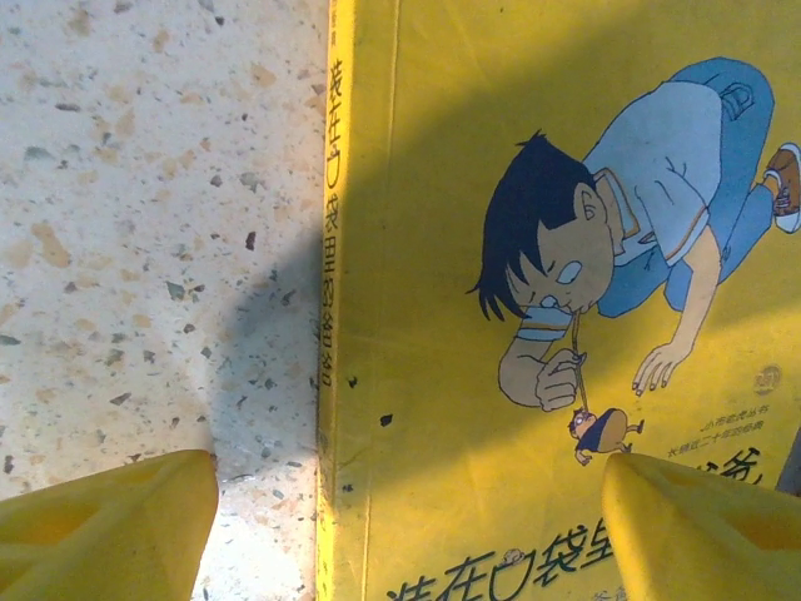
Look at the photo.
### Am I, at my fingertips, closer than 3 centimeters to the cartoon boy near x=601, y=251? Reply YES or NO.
NO

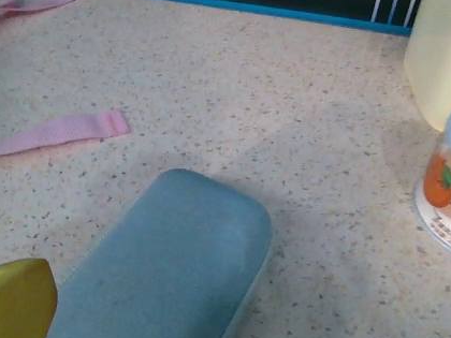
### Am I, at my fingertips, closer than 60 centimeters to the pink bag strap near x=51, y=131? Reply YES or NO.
YES

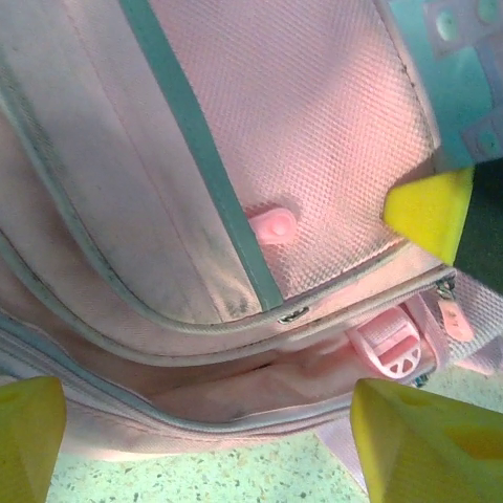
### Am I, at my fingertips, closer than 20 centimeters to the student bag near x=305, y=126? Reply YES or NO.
YES

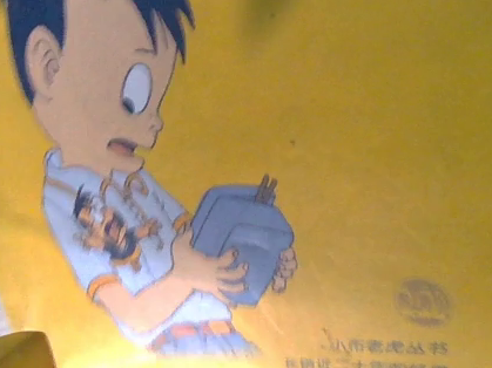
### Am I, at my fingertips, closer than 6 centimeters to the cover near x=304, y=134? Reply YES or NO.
YES

